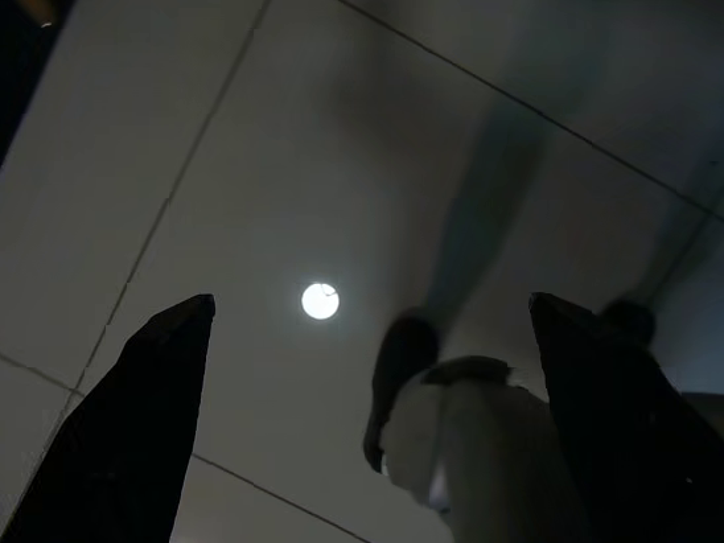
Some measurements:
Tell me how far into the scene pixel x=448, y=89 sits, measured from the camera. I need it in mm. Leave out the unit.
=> 587
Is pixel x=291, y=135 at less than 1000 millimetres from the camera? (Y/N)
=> Y
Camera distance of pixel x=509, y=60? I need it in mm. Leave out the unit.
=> 590
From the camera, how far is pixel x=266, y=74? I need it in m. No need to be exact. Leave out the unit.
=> 0.59
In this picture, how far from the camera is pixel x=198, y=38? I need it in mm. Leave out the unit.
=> 584
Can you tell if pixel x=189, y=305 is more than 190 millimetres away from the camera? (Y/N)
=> N
